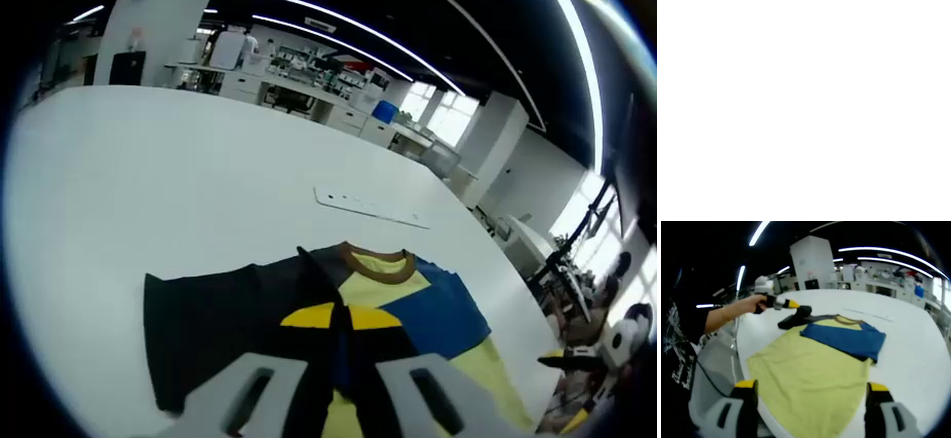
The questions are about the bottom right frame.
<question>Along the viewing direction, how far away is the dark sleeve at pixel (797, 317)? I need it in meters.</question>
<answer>Around 0.399 meters.</answer>
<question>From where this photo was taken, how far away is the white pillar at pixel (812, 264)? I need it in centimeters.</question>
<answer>229.0 centimeters, roughly.</answer>
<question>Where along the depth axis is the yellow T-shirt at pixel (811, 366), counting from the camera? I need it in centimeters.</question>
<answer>24.1 centimeters from the camera.</answer>
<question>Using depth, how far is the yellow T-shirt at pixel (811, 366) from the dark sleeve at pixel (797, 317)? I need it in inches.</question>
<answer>It comes to 9.2 inches.</answer>
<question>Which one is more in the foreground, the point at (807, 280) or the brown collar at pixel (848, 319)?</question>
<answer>The brown collar at pixel (848, 319) is closer.</answer>
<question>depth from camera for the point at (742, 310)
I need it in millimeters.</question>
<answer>It's roughly 247 millimeters from the lens.</answer>
